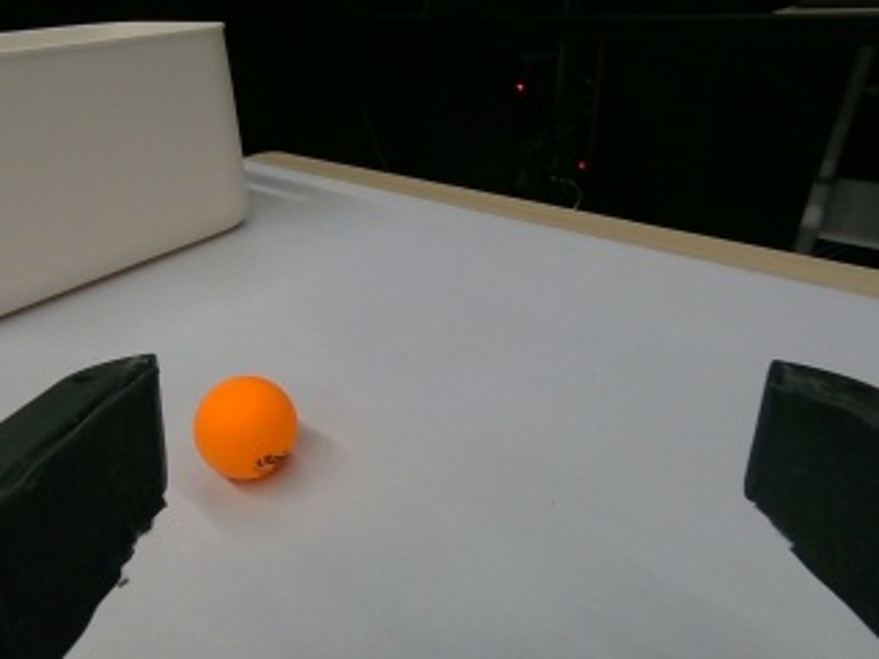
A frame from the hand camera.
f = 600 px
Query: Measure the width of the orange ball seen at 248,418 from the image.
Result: Approximately 3.9 cm.
